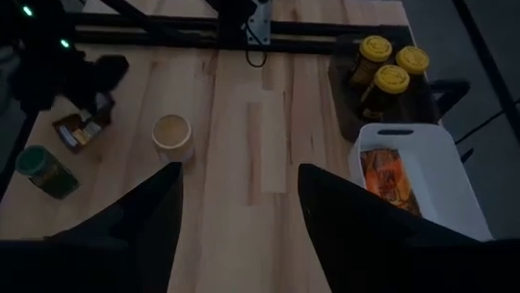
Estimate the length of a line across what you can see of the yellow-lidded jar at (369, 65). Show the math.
Real span ≈ 8.8 cm
Opposite edges: (363, 85), (379, 37)
Apparent span = √((379 − 363)² + (85 − 37)²) = 51 px
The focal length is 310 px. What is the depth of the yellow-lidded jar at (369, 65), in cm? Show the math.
Distance = focal length × real span / apparent span = 310 × 8.8 / 51 = 53.5 cm
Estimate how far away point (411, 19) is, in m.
2.020
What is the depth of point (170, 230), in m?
0.087
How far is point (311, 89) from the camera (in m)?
0.624
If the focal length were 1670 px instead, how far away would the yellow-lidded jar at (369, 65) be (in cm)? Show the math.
Distance = focal length × real span / apparent span = 1670 × 8.8 / 51 = 288.2 cm
